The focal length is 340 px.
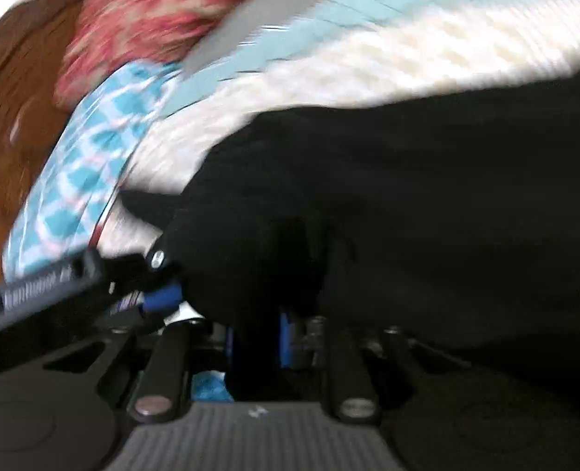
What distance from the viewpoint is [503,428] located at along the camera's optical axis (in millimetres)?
48

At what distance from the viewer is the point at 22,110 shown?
0.68 metres

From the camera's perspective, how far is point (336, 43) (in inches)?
11.29

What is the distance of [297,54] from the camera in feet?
1.08

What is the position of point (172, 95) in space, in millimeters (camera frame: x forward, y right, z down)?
(585, -216, -262)

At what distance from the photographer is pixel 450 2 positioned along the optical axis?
210 mm

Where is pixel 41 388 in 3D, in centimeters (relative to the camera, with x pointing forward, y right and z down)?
(5.2, -5.0, 3.2)

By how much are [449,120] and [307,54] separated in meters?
0.20

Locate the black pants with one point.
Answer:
[449, 204]

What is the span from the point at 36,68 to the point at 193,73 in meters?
0.58

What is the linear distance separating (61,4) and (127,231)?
0.89 meters

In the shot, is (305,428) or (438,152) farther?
(438,152)

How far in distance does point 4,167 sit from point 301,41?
2.703 ft

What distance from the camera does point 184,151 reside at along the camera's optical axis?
1.363ft

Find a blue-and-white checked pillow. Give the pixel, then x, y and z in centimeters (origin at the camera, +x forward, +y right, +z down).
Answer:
(87,167), at (56.9, -38.1, -12.8)

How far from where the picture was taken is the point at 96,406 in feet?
0.17

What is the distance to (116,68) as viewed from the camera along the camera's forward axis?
668 millimetres

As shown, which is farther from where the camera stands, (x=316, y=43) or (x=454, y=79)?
(x=316, y=43)

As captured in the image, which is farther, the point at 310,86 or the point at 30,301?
the point at 310,86
